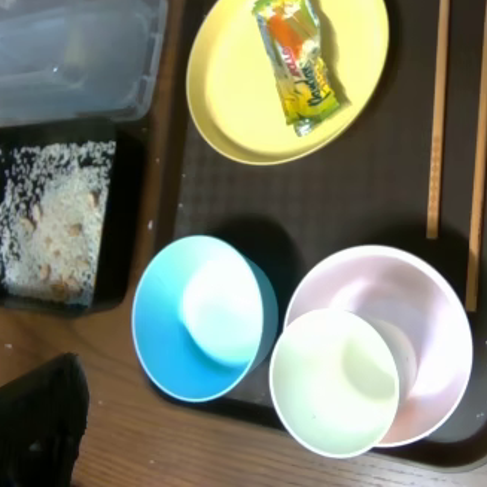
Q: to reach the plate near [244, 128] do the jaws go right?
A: No.
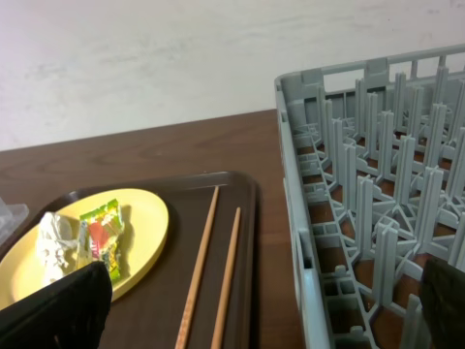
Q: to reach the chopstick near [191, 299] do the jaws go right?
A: No.
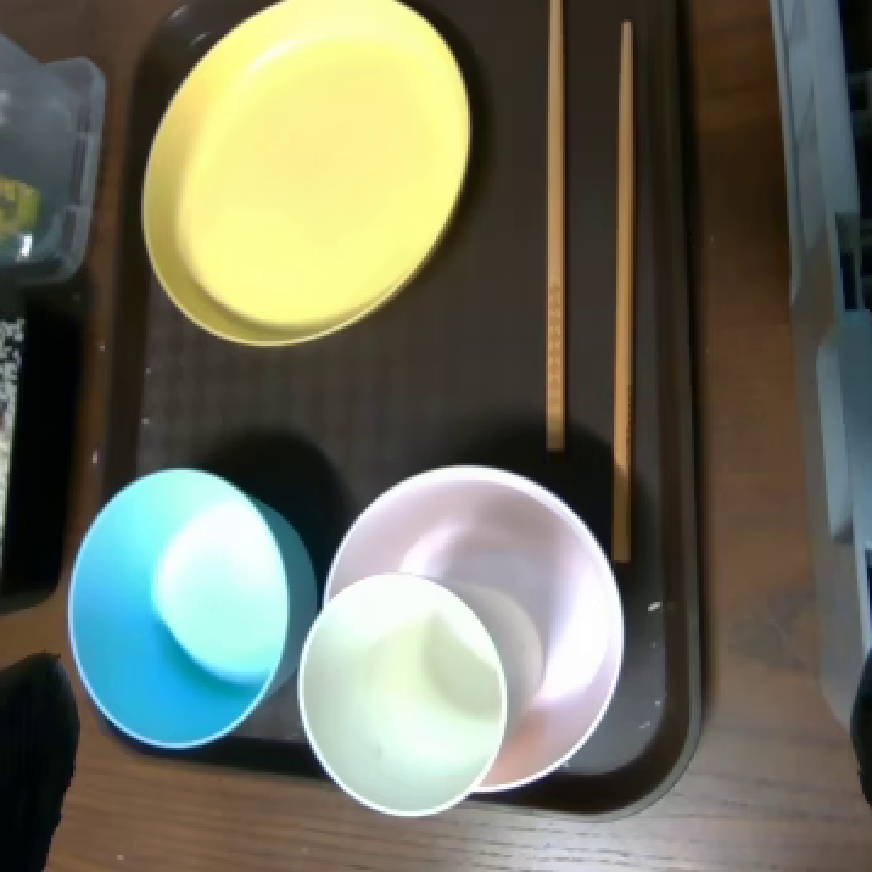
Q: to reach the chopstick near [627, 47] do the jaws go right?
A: Yes.
